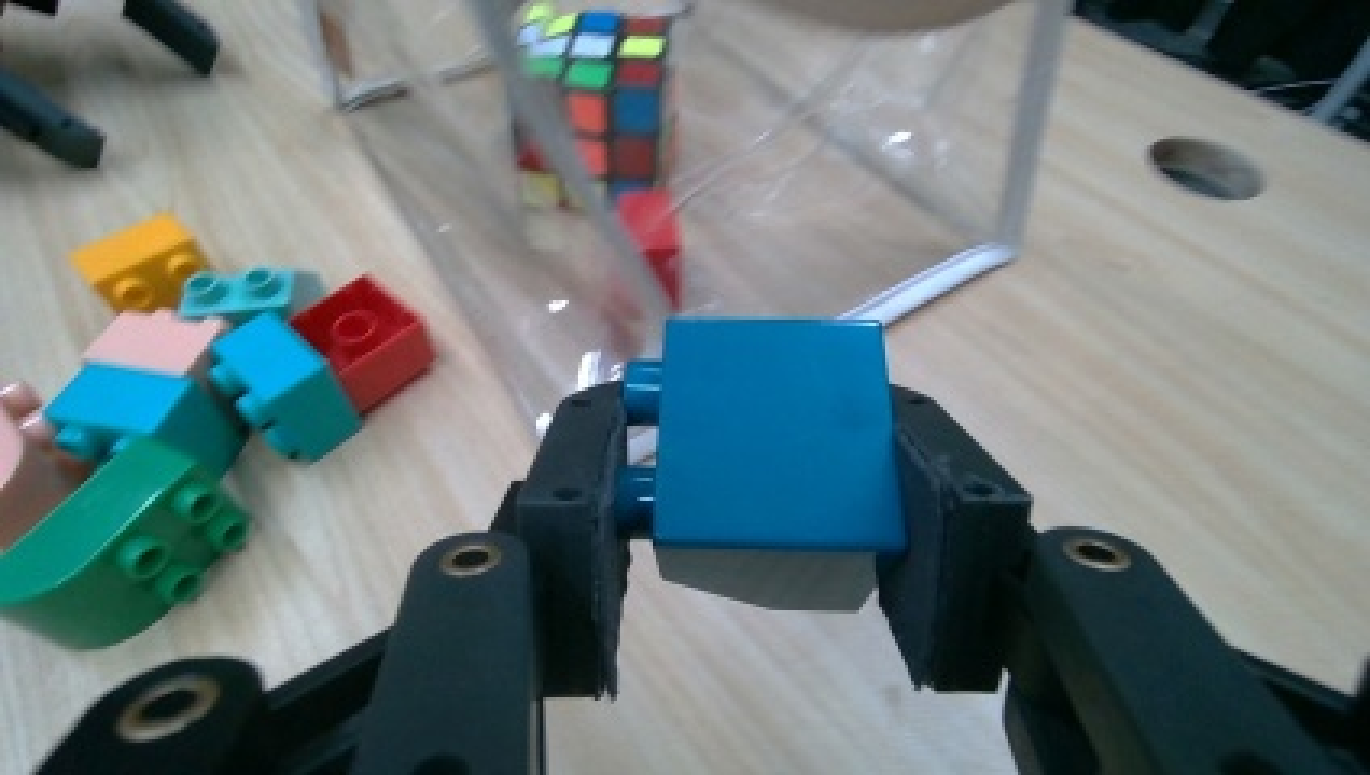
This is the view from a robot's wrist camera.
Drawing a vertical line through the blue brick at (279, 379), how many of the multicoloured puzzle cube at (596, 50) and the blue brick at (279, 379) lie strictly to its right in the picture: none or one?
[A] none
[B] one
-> B
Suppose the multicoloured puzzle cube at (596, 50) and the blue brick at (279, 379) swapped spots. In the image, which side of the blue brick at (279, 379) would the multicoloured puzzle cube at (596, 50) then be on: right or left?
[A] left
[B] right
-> A
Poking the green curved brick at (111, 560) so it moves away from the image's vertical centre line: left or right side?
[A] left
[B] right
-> B
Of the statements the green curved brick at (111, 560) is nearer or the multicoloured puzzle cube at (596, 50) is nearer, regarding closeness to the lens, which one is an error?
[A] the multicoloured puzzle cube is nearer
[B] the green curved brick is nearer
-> A
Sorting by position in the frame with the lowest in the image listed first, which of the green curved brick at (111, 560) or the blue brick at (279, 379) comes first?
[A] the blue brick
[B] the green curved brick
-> B
